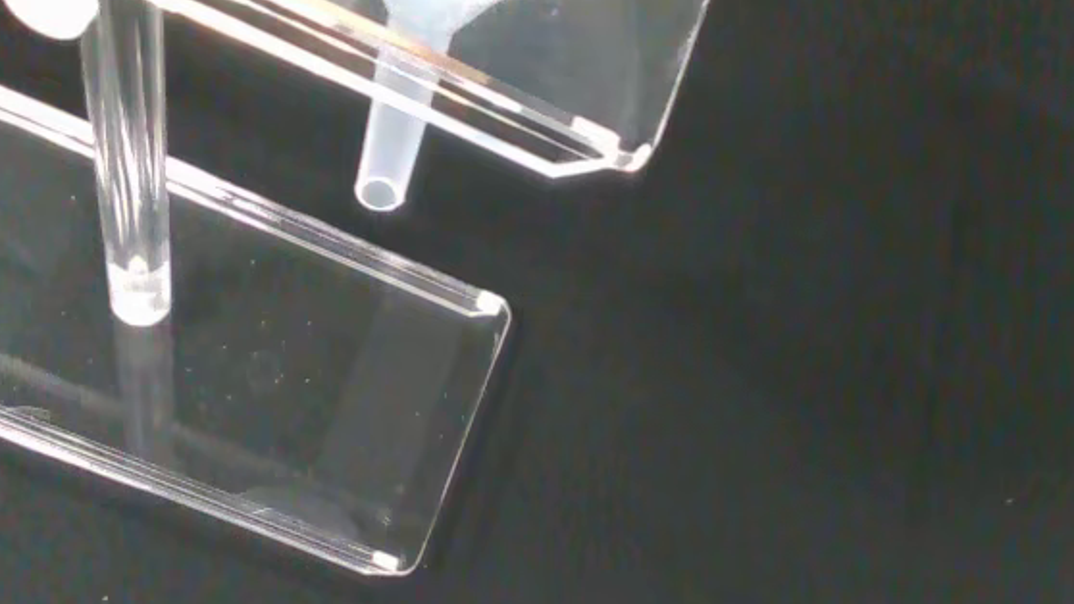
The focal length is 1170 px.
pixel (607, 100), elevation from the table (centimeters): 18.7
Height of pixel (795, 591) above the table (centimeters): 0.0
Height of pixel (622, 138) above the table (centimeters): 18.7
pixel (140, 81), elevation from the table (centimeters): 11.2
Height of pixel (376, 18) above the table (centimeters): 18.7
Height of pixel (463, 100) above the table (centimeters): 18.4
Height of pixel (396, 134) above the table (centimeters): 13.9
